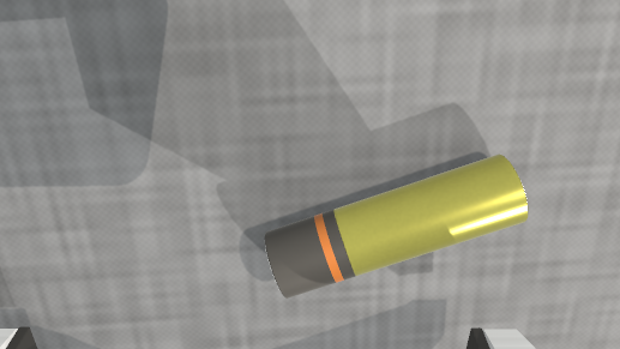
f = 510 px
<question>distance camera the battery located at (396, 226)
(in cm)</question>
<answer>Roughly 9.7 cm from the viewpoint.</answer>
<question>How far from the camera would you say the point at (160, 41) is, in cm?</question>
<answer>It's 9.3 cm away.</answer>
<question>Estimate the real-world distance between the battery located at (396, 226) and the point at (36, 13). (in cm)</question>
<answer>Around 7.5 cm.</answer>
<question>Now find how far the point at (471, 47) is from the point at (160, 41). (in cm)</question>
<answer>Roughly 5.8 cm in a straight line.</answer>
